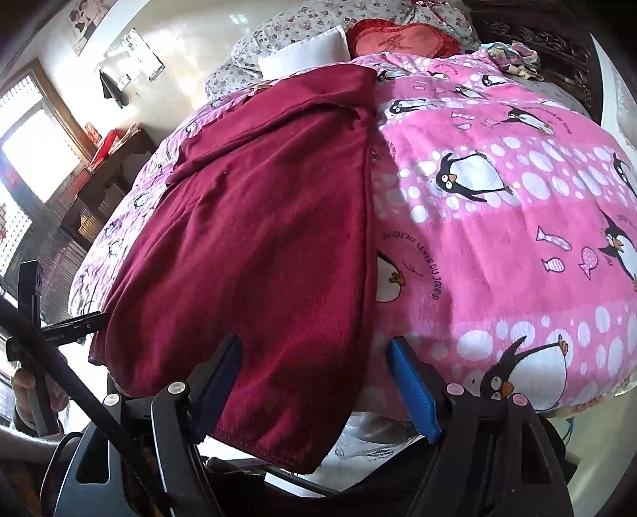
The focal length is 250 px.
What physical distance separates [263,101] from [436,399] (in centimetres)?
40.7

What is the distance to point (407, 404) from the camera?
8.5cm

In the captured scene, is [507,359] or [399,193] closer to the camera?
[507,359]

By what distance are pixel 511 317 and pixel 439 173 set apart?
118mm

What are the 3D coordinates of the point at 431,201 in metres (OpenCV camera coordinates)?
(0.082, -0.051, 0.152)

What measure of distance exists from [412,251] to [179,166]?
39.8 centimetres

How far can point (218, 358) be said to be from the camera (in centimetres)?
9.1

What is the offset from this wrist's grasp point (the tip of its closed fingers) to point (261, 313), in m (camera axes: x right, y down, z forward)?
(-0.031, -0.014, 0.008)

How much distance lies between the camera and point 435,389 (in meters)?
0.072

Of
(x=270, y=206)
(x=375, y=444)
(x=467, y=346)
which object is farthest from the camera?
(x=375, y=444)

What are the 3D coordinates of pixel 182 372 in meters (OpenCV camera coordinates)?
(-0.083, 0.063, 0.130)

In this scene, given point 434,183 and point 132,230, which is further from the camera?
point 132,230

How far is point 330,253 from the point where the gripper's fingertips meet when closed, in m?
0.052

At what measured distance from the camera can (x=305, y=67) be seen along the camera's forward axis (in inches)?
26.53

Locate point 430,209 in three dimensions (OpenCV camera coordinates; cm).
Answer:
(8.0, -4.4, 14.9)

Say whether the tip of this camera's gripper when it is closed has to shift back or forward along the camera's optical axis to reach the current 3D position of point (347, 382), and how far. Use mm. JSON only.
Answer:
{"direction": "back", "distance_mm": 22}

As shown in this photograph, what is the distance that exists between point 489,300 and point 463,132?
0.146 m

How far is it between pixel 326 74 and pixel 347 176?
0.770ft

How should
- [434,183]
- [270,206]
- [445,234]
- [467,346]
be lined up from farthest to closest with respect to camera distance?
1. [270,206]
2. [434,183]
3. [445,234]
4. [467,346]

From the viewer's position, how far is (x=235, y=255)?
16.5 cm

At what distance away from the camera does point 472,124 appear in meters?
0.149

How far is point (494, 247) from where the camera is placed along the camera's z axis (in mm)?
113

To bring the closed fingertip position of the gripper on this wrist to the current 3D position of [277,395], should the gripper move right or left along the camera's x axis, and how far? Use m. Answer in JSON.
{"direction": "left", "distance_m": 0.019}

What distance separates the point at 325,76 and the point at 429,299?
33.6cm

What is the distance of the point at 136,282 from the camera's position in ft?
0.570

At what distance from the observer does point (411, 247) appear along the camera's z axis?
0.464 ft
